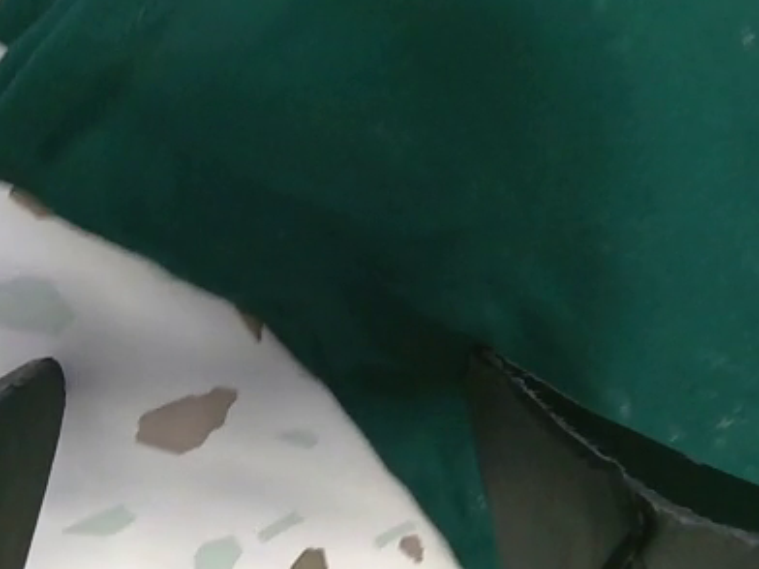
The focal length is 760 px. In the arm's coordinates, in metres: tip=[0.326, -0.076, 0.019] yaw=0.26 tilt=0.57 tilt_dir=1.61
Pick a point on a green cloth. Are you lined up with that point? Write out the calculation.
Green cloth: at (523, 64)
Spot straight below the gripper: (261, 351)
Error right in the image: about 0.052 m
Error up in the image: about 0.059 m
Image right, in the arm's axes = (cos(yaw), sin(yaw)) = (cos(0.26), sin(0.26)) = (0.966, 0.257)
Image up, in the arm's axes = (-sin(yaw), cos(yaw)) = (-0.257, 0.966)
Move = error right * image right + error up * image up = 0.052 * (0.966, 0.257) + 0.059 * (-0.257, 0.966) = (0.035, 0.070) m
New position = tip + move = (0.326, -0.076) + (0.035, 0.070) = (0.361, -0.006) m
Length of the move = sqrt(0.035^2 + 0.070^2) = 0.078 m
Lined up (within 0.02 m)? 0.078 >= 0.02, so no
